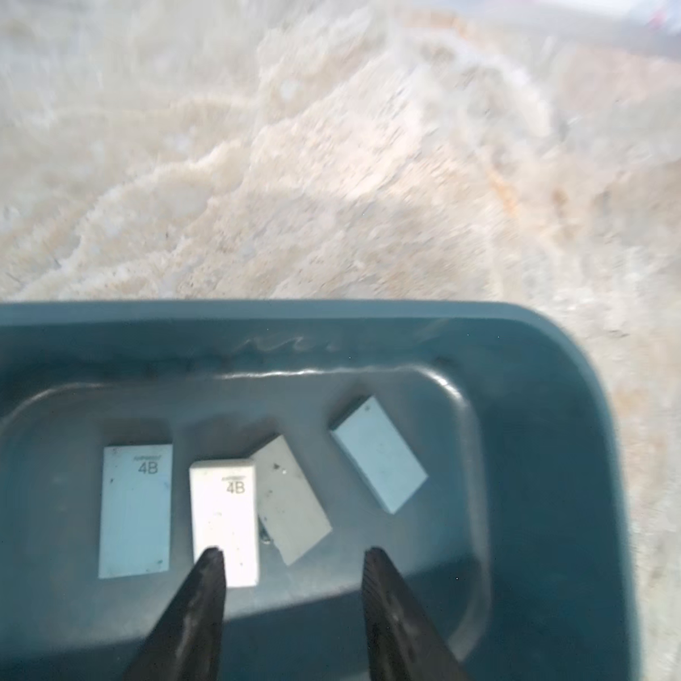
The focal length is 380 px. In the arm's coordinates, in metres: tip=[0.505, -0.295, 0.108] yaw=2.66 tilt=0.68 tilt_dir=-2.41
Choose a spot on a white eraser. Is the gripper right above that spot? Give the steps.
White eraser: pixel (225, 518)
Spot straight below the gripper: (258, 509)
Error right in the image ≈ -0.012 m
Error up in the image ≈ -0.002 m
Image right, in the arm's axes = (cos(yaw), sin(yaw)) = (cos(2.66), sin(2.66)) = (-0.886, 0.463)
Image up, in the arm's axes = (-sin(yaw), cos(yaw)) = (-0.463, -0.886)
Move = error right × image right + error up × image up = -0.012 × (-0.886, 0.463) + (-0.002) × (-0.463, -0.886) = (0.012, -0.004) m
Target = tip + move = (0.505, -0.295) + (0.012, -0.004) = (0.517, -0.299) m
Distance to move = √(0.012² + (-0.004)²) = 0.013 m
Lined up (within 0.02 m)? 0.013 < 0.02, so yes
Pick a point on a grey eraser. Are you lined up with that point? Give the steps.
Grey eraser: pixel (290, 501)
Spot straight below the gripper: (258, 509)
Error right in the image ≈ 0.015 m
Error up in the image ≈ 0.001 m
Image right, in the arm's axes = (cos(yaw), sin(yaw)) = (cos(2.66), sin(2.66)) = (-0.886, 0.463)
Image up, in the arm's axes = (-sin(yaw), cos(yaw)) = (-0.463, -0.886)
Move = error right × image right + error up × image up = 0.015 × (-0.886, 0.463) + 0.001 × (-0.463, -0.886) = (-0.014, 0.006) m
Target = tip + move = (0.505, -0.295) + (-0.014, 0.006) = (0.491, -0.289) m
Distance to move = √((-0.014)² + 0.006²) = 0.015 m
Lined up (within 0.02 m)? 0.015 < 0.02, so yes
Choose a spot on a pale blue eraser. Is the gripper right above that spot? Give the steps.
Pale blue eraser: pixel (137, 512)
Spot straight below the gripper: (258, 509)
Error right in the image ≈ -0.044 m
Error up in the image ≈ 0.001 m
Image right, in the arm's axes = (cos(yaw), sin(yaw)) = (cos(2.66), sin(2.66)) = (-0.886, 0.463)
Image up, in the arm's axes = (-sin(yaw), cos(yaw)) = (-0.463, -0.886)
Move = error right × image right + error up × image up = -0.044 × (-0.886, 0.463) + 0.001 × (-0.463, -0.886) = (0.039, -0.021) m
Target = tip + move = (0.505, -0.295) + (0.039, -0.021) = (0.544, -0.316) m
Distance to move = √(0.039² + (-0.021)²) = 0.044 m
Lined up (within 0.02 m)? 0.044 ≥ 0.02, so no
